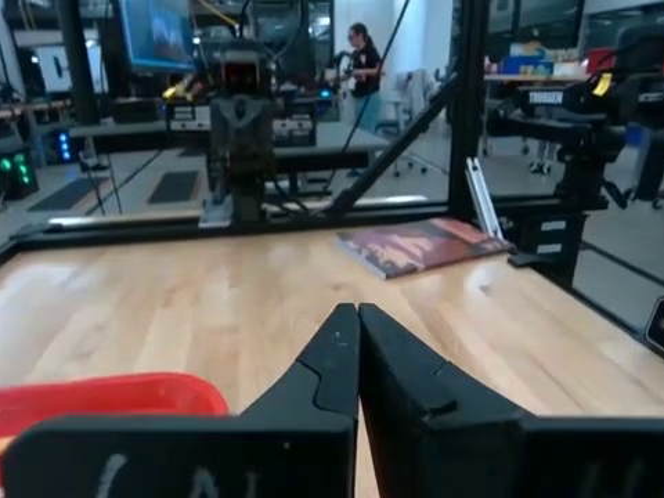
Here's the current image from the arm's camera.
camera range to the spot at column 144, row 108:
44.2 in
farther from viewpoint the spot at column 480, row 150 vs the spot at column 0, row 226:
The spot at column 0, row 226
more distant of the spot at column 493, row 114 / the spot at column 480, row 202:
The spot at column 493, row 114
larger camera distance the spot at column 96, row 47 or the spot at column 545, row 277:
The spot at column 96, row 47
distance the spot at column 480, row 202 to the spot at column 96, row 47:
37.6 in
